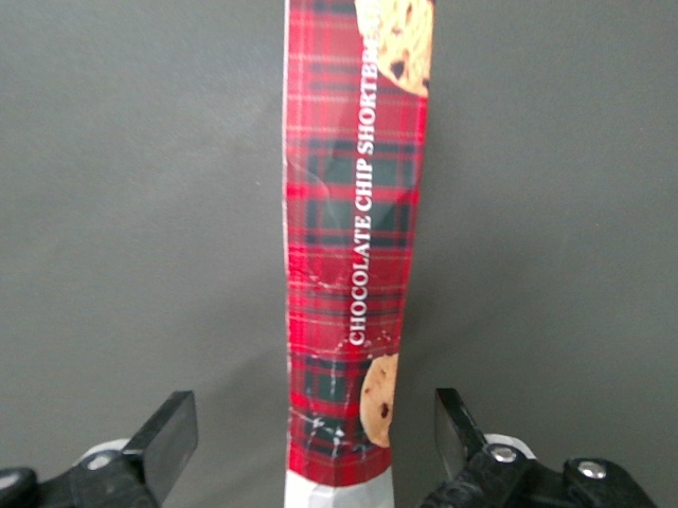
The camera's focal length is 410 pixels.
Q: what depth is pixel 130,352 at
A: 8.4 in
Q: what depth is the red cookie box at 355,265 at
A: 4.8 in
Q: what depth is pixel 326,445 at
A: 5.0 in
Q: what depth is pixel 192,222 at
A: 8.0 in
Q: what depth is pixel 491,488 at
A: 3.5 in
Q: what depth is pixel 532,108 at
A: 8.0 in
